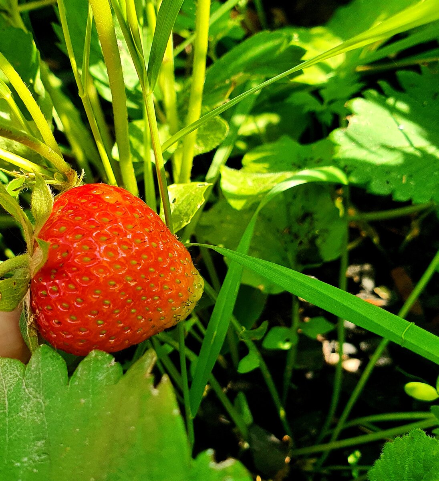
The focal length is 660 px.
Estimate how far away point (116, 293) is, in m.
0.135
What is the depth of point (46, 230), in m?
0.136
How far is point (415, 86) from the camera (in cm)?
18.6
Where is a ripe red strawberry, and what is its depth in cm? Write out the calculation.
Pixel: (110, 273)
Edges: (103, 183), (115, 349)
Span in pixels = sqrt((115 - 103)**2 + (349 - 183)**2) = 166 px
Real span ~ 3.4 cm
Depth = focal length * real span / span in pixels = 660 * 3.4 / 166 = 13.5 cm
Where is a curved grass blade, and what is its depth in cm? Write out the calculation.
Pixel: (234, 284)
Edges: (191, 411), (305, 170)
Span in pixels = sqrt((305 - 191)**2 + (411 - 170)**2) = 267 px
Real span ~ 6.1 cm
Depth = focal length * real span / span in pixels = 660 * 6.1 / 267 = 15.1 cm
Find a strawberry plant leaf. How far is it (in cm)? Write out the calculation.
Pixel: (280, 230)
Edges: (198, 237), (344, 226)
Span in pixels = sqrt((344 - 198)**2 + (237 - 226)**2) = 146 px
Real span ~ 4.0 cm
Depth = focal length * real span / span in pixels = 660 * 4.0 / 146 = 18.1 cm
